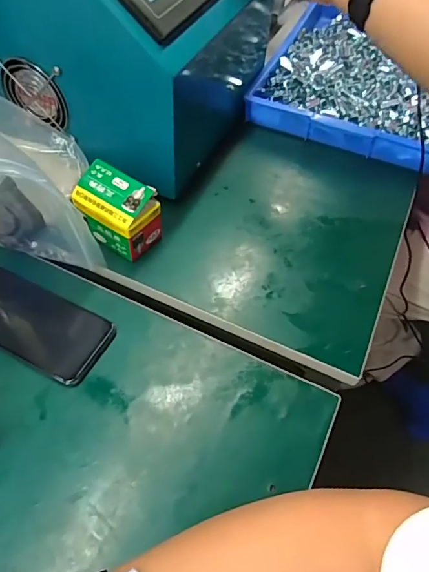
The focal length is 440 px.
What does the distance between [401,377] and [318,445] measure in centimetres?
83.0

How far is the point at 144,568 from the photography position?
26.3 cm

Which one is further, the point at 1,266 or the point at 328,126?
the point at 328,126

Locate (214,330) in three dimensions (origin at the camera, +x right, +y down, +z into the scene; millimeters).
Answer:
(0, 45, 443)

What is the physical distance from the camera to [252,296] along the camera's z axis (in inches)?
18.66

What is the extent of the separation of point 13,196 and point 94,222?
0.082 metres

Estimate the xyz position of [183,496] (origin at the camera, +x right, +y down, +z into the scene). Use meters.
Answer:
(-0.025, 0.169, 0.353)

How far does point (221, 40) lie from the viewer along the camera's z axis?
686 millimetres

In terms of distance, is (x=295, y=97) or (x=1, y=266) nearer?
(x=1, y=266)

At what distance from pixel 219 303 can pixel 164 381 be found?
103 mm

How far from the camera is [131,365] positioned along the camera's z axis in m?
0.417

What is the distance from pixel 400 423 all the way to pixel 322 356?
82.0cm

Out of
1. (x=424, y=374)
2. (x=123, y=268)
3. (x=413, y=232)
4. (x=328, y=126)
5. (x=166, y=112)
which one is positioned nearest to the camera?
(x=166, y=112)

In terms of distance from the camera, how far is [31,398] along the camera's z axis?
1.264ft

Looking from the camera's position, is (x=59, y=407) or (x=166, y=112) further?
(x=166, y=112)

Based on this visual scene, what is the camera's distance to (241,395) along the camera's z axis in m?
0.400

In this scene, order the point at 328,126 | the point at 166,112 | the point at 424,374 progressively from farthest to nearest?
the point at 424,374
the point at 328,126
the point at 166,112

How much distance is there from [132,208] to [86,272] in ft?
0.279

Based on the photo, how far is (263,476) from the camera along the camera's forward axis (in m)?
0.360

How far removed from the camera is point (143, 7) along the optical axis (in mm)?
395

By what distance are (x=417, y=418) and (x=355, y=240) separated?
0.784 m

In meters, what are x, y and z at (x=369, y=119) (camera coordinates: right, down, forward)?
(0.214, -0.231, 0.610)

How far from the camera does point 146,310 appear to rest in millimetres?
444
